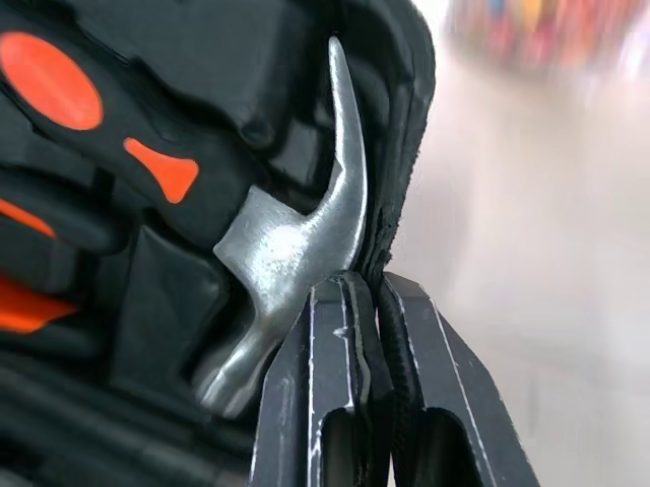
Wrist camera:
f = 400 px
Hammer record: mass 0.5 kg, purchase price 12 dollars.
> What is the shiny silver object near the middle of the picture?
It is the metal head of a claw hammer.
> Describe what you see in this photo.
A black tool case with black and orange handled tools lies open, and a metal hammer head rests in its molded recess. Dark gripper jaws reach in from the bottom and meet at the edge of the case. The right side shows a pale, blurry surface with something colorful at the top.
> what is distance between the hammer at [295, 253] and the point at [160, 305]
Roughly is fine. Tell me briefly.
As the crow flies, the hammer at [295, 253] to the point at [160, 305] is 4 cm.
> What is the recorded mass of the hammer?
The hammer's recorded mass is 0.5 kg.
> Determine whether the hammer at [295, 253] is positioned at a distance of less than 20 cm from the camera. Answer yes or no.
Yes
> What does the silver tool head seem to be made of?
Shiny metal, probably steel
